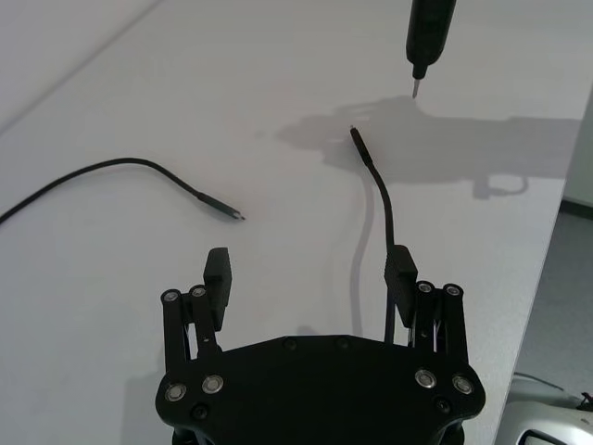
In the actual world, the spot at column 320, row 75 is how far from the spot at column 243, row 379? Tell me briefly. About 34.4 centimetres apart.
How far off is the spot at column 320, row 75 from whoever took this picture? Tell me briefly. 37.9 centimetres from the camera.
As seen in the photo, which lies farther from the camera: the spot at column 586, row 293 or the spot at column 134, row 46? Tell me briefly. It would be the spot at column 586, row 293.
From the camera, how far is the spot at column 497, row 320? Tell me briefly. It's roughly 22.8 centimetres from the lens.
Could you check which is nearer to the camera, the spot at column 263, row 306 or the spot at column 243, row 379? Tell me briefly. The spot at column 243, row 379 is nearer.
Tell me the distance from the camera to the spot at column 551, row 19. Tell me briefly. About 44.8 centimetres from the camera.
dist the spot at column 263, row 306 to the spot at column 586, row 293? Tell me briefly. Around 120.2 centimetres.
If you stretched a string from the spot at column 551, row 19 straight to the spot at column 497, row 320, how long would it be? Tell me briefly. ~42.8 centimetres
